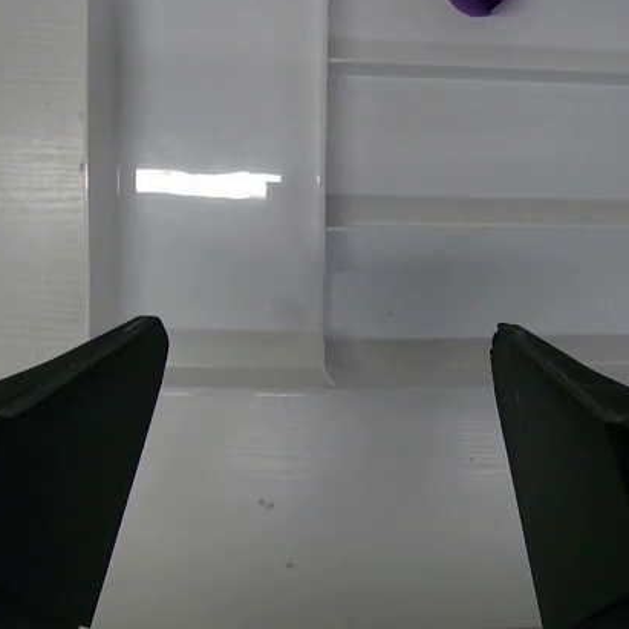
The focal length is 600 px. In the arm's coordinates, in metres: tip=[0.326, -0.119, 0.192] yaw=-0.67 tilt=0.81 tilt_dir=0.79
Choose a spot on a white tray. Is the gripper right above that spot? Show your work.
White tray: pixel (349, 173)
Going straight down, the gripper lands at: (300, 272)
Offset right in the picture ≈ 0.025 m
Offset up in the picture ≈ 0.053 m
Picture right, in the arm's axes = (cos(yaw), sin(yaw)) = (cos(-0.67), sin(-0.67)) = (0.784, -0.621)
Picture up, in the arm's axes = (-sin(yaw), cos(yaw)) = (0.621, 0.784)
Move = offset right × picture right + offset up × picture up = 0.025 × (0.784, -0.621) + 0.053 × (0.621, 0.784) = (0.053, 0.026) m
Goal = tip + move = (0.326, -0.119) + (0.053, 0.026) = (0.379, -0.093) m
Length of the move = √(0.053² + 0.026²) = 0.059 m
Lined up (within 0.02 m)? 0.059 ≥ 0.02, so no
